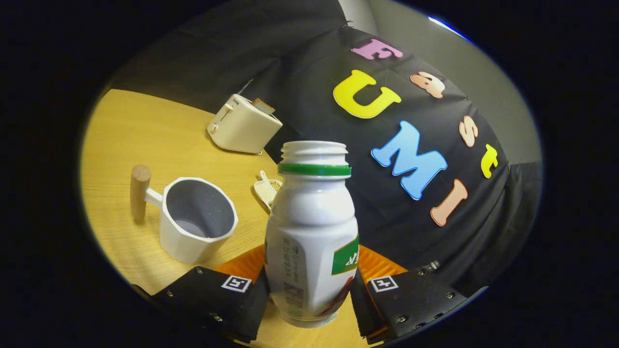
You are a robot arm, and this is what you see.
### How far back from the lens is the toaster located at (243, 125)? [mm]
Roughly 421 millimetres.

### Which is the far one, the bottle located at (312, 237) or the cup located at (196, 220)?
The cup.

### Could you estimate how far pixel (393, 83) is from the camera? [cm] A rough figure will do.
Roughly 65 centimetres.

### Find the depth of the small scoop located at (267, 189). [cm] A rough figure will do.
Roughly 42 centimetres.

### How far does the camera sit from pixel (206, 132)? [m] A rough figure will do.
Roughly 0.44 metres.

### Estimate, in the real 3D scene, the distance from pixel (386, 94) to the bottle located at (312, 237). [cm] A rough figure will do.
Roughly 91 centimetres.

